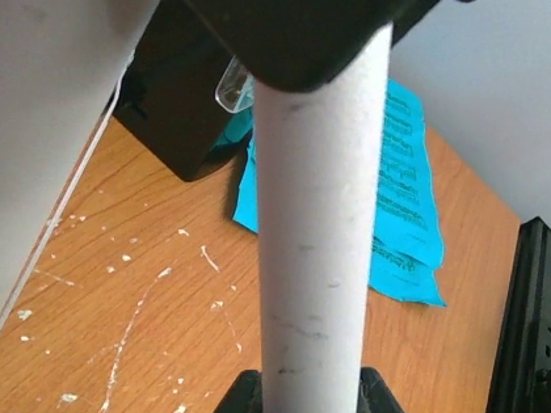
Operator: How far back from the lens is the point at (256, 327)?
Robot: 32.7 centimeters.
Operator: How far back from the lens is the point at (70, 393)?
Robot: 24.4 centimeters.
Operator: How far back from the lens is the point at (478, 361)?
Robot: 43.9 centimeters.
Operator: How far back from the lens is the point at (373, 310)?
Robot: 39.9 centimeters.
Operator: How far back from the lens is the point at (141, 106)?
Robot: 34.3 centimeters.
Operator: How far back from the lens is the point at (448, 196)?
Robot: 58.1 centimeters.
